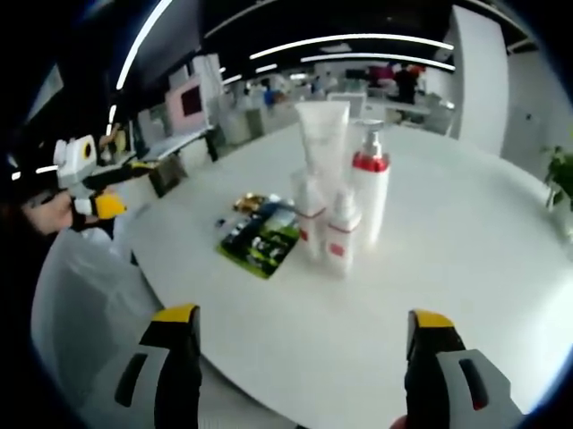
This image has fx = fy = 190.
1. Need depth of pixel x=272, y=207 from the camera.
35 cm or so.
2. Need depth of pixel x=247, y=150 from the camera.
69 cm or so.
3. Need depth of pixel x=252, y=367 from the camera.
15 cm or so.
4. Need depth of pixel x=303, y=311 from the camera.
19 cm or so.
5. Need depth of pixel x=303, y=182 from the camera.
19 cm or so.
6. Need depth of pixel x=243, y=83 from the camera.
284 cm or so.
